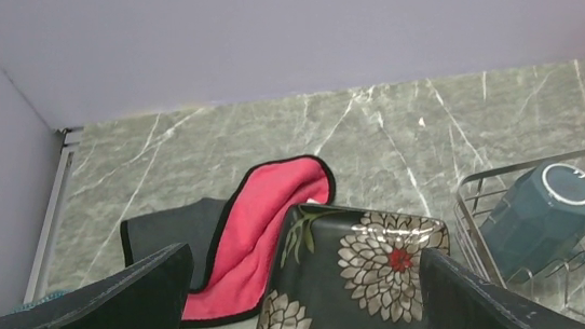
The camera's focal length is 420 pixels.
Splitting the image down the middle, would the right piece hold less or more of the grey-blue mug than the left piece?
more
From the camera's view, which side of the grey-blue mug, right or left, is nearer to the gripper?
left
